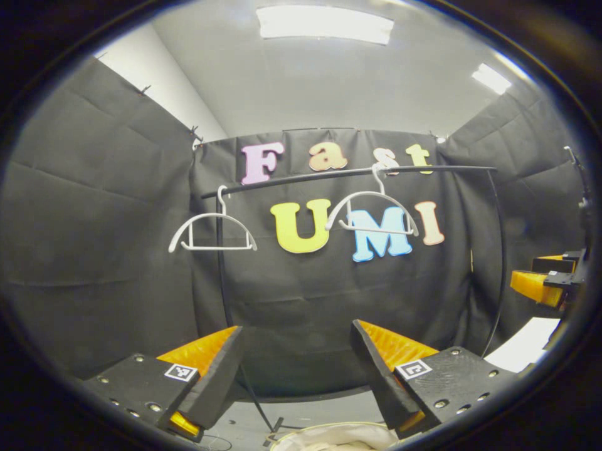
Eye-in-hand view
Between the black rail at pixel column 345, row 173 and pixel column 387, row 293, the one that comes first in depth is the black rail at pixel column 345, row 173.
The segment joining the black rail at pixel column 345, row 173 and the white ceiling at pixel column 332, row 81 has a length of eighty-eight inches.
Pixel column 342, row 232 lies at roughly forty-one inches from the camera.
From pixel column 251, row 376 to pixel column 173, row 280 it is thirty inches.
